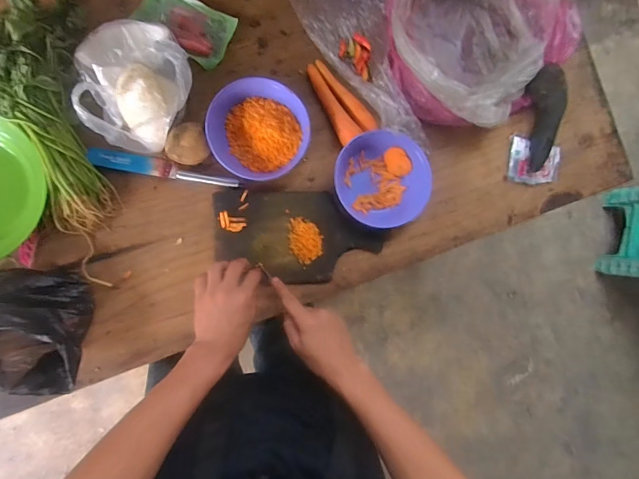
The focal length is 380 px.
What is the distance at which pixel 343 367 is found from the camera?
496 millimetres

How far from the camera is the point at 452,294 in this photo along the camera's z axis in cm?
162.2

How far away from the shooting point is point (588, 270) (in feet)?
6.226

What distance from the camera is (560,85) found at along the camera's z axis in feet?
2.182

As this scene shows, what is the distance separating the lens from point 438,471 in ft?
1.371

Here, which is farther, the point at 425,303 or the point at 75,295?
the point at 425,303

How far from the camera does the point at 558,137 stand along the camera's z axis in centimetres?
71.7

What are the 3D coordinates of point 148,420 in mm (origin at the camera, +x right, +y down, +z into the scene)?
(-179, 189, 387)

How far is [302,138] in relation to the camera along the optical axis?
22.69 inches

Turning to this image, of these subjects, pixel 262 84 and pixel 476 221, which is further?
pixel 476 221

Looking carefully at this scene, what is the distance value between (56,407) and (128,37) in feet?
4.308

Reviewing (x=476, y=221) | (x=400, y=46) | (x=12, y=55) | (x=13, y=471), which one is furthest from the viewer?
(x=13, y=471)

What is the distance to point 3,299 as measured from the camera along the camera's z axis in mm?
467

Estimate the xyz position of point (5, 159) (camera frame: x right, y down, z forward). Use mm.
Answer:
(-458, -116, 535)

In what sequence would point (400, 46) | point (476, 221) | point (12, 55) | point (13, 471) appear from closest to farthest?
point (12, 55)
point (400, 46)
point (476, 221)
point (13, 471)

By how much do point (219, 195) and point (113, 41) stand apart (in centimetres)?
26.7

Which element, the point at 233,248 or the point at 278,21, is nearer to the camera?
the point at 233,248

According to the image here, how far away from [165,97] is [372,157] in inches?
12.78

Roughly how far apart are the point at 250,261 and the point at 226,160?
154 mm

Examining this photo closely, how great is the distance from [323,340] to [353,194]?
23.9cm

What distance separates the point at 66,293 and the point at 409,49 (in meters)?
0.619

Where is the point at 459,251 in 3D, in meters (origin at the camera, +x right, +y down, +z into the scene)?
(0.599, 0.053, 1.649)

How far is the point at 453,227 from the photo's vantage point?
0.654m
